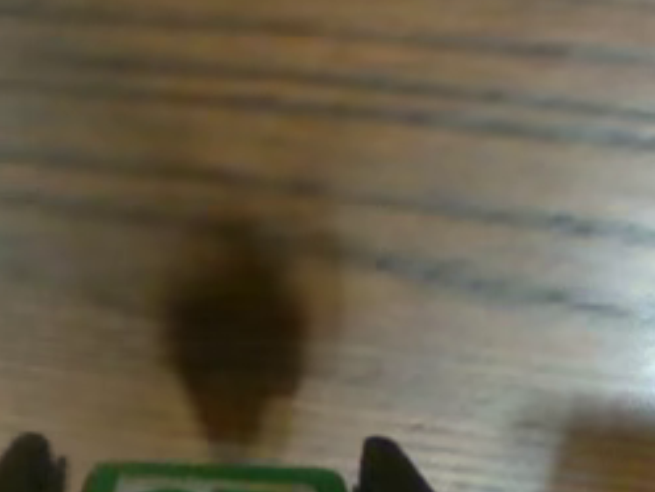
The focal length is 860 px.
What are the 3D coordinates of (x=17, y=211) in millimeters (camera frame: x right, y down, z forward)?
(-36, -4, 96)

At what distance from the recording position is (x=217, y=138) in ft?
0.306

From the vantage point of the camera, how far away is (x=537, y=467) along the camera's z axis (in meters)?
0.118

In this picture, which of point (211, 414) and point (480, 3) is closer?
point (480, 3)

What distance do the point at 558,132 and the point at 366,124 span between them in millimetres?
20

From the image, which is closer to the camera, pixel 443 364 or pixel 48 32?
pixel 48 32

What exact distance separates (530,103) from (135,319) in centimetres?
5.2

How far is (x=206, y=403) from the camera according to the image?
0.111 metres

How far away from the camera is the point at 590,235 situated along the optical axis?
0.101 m

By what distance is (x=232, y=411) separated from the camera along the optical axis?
0.366 feet

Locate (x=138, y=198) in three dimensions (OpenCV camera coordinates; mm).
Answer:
(-22, -5, 96)

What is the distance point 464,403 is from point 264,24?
0.054m

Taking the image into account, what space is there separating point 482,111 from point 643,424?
0.048 metres

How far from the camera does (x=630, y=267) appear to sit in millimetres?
103

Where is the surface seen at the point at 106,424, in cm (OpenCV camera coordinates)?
(-2.9, 2.4, 11.2)

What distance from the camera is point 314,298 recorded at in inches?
4.08

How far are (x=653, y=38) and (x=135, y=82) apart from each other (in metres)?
0.054

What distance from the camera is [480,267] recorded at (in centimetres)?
10.3

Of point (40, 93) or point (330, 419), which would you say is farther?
point (330, 419)

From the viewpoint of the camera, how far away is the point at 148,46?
0.288ft
